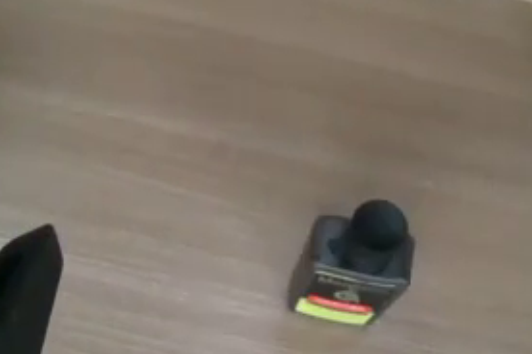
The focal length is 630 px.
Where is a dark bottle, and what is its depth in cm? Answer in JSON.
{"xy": [353, 272], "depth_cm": 37.2}
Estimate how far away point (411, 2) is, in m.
0.592
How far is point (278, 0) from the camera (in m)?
0.573
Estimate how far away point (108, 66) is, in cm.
52.6
